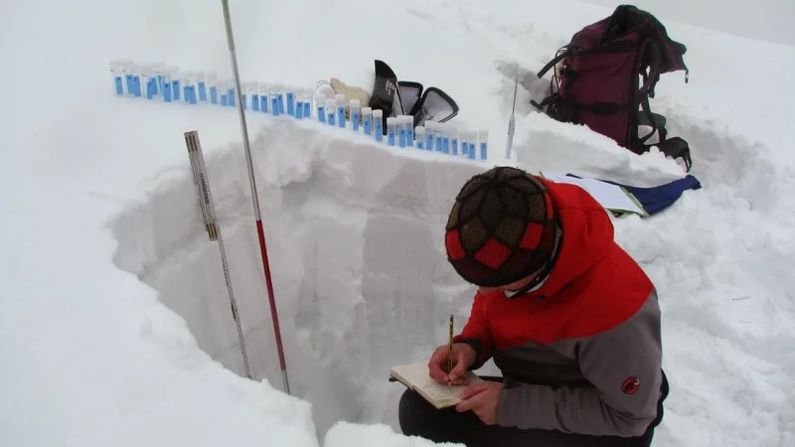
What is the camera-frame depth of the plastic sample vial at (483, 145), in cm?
228.7
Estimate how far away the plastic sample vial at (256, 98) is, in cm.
228.5
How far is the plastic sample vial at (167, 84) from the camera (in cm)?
226.8
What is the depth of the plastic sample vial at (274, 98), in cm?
226.8
